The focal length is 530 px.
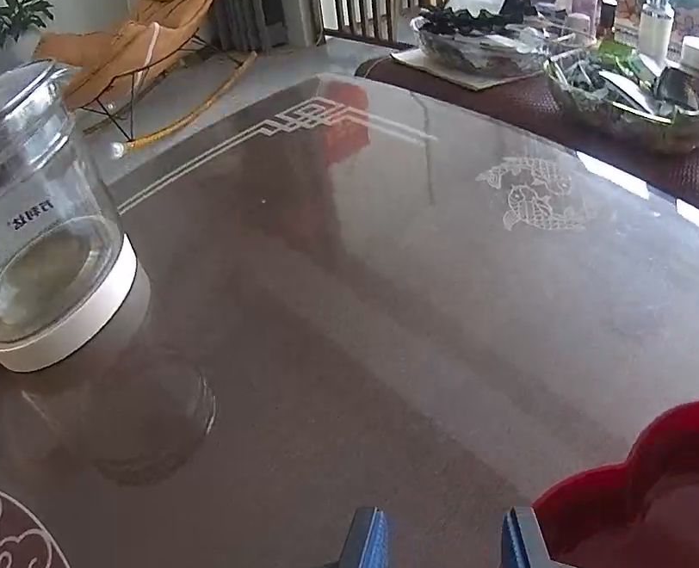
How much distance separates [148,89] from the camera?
2.126 m

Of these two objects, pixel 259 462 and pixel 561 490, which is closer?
pixel 561 490

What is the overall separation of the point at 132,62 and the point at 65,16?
1.102m

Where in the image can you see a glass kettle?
(4, 228)

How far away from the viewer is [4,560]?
0.231 metres

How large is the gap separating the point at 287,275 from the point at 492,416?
16.7 centimetres

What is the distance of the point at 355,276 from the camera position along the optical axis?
0.341 meters

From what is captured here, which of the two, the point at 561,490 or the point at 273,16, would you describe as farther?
the point at 273,16

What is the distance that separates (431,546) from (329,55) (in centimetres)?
219.2

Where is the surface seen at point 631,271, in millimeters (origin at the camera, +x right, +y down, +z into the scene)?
(179, -14, 308)

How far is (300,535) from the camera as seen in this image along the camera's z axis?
0.726 ft

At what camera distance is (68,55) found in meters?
1.645

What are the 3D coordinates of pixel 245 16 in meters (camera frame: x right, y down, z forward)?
(-0.510, -1.232, 2.185)

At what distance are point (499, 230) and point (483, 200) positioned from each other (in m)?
0.038

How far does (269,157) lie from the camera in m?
0.478

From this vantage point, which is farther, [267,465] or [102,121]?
[102,121]

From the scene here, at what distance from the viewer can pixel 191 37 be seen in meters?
1.769

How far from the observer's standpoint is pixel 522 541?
9.2 cm
